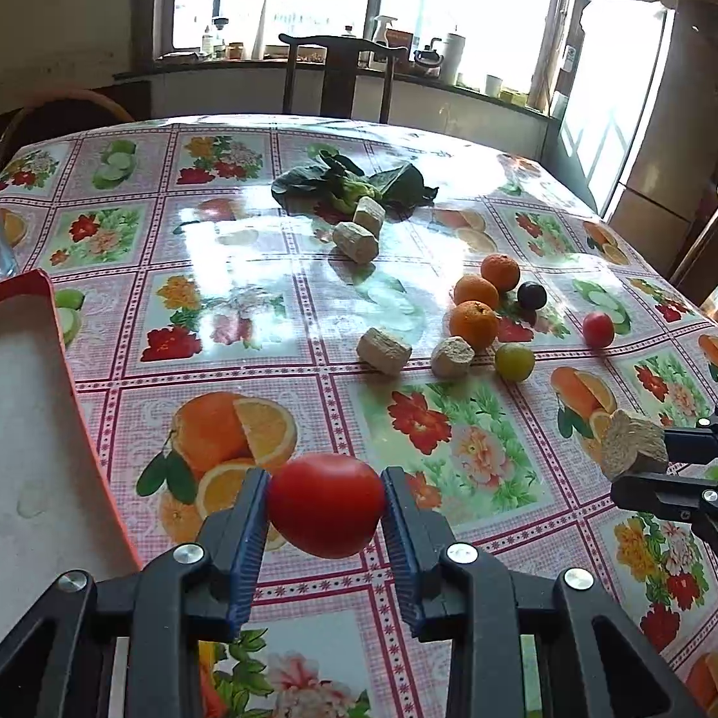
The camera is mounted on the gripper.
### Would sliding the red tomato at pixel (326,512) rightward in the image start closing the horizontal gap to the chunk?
yes

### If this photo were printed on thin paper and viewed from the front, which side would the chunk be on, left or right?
right

